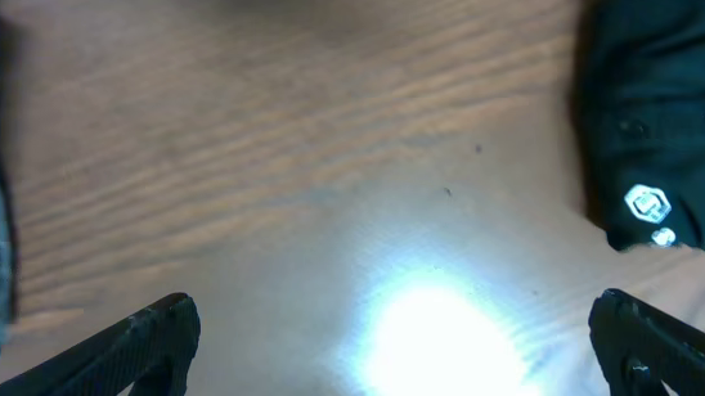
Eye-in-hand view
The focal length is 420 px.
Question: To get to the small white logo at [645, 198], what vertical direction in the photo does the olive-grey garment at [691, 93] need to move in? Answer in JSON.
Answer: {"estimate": "down"}

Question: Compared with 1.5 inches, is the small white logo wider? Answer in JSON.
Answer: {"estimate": false}

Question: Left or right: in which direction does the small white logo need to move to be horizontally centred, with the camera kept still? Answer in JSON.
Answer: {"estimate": "left"}

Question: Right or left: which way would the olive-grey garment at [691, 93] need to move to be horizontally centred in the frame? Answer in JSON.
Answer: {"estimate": "left"}

